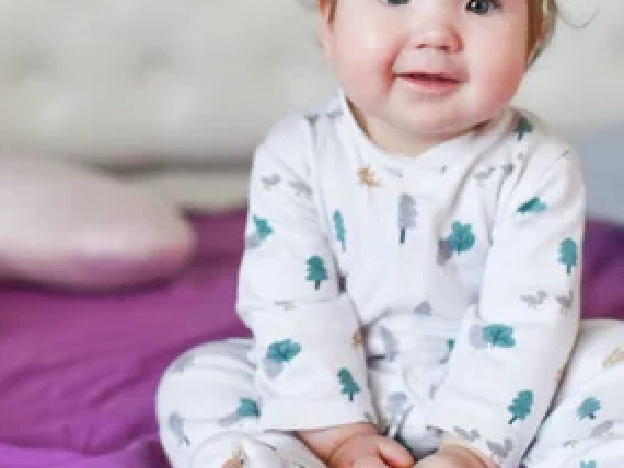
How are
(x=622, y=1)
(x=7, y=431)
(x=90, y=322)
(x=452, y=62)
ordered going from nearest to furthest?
(x=452, y=62), (x=7, y=431), (x=90, y=322), (x=622, y=1)

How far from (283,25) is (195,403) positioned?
1134 millimetres

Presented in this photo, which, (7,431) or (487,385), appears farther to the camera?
(7,431)

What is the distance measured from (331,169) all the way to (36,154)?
880 mm

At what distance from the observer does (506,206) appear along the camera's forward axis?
1079mm

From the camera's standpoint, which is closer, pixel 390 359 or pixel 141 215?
pixel 390 359

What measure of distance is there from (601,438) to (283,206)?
34cm

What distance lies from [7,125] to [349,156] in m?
1.17

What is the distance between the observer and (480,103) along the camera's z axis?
3.32 ft

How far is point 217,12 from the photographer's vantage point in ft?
6.94

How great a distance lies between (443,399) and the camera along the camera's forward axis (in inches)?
40.8

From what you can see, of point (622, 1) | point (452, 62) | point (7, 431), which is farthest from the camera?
point (622, 1)

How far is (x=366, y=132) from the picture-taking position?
1.12 m

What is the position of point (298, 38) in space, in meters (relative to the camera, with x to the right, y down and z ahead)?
(-0.02, -0.33, 2.12)

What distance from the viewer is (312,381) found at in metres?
1.04

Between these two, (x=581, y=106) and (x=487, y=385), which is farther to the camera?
(x=581, y=106)

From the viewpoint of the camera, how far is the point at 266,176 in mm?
1140

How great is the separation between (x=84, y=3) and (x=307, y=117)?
41.9 inches

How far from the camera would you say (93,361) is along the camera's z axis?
1417 millimetres

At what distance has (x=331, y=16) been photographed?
1080 millimetres

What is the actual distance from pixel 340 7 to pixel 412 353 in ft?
1.01

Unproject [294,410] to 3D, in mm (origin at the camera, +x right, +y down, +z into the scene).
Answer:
(-14, 142, 1036)

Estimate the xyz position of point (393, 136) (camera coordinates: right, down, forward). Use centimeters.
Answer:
(7, -9, 110)
